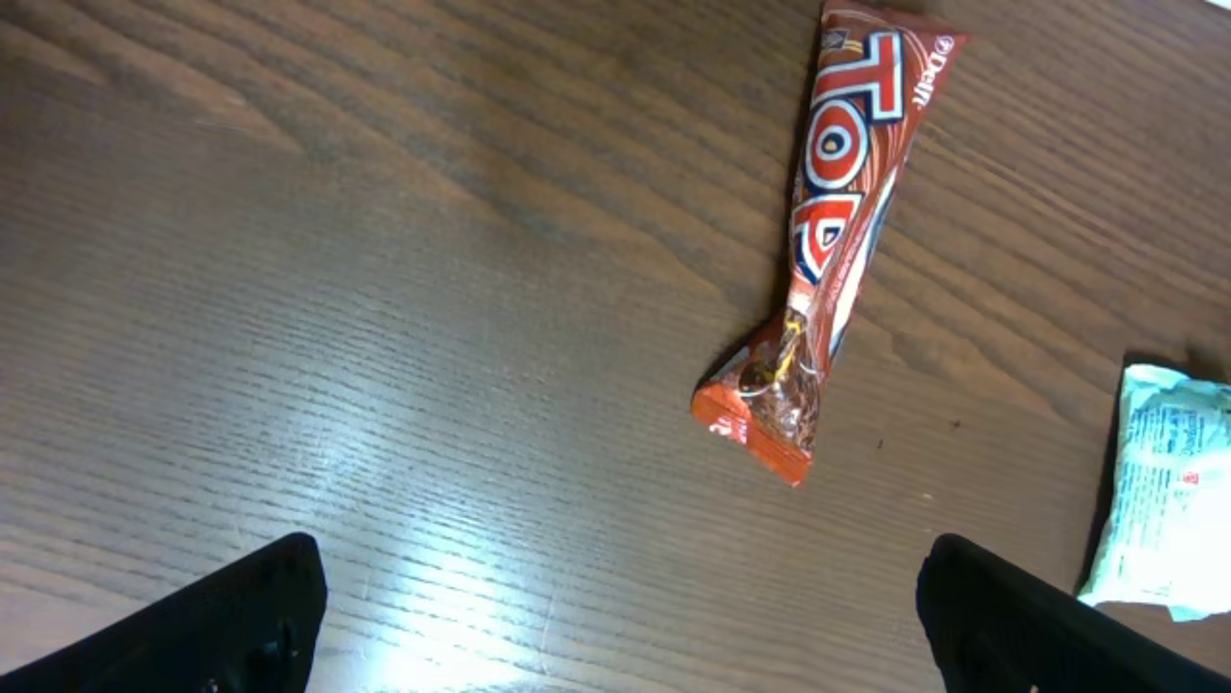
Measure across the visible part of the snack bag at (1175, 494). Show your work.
Actual size ≈ 11.3 cm
Opposite edges: (1154, 604), (1198, 381)
Apparent size = sqrt((1198 - 1154)^2 + (604 - 381)^2) = 227 px
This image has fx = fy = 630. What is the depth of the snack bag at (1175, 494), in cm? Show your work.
Distance = focal length * actual size / apparent size = 630 * 11.3 / 227 = 31.4 cm
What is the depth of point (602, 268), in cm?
24.1
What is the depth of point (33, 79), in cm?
19.6
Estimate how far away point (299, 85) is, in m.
0.210
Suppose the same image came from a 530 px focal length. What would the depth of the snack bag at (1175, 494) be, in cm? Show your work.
Distance = focal length * actual size / apparent size = 530 * 11.3 / 227 = 26.4 cm
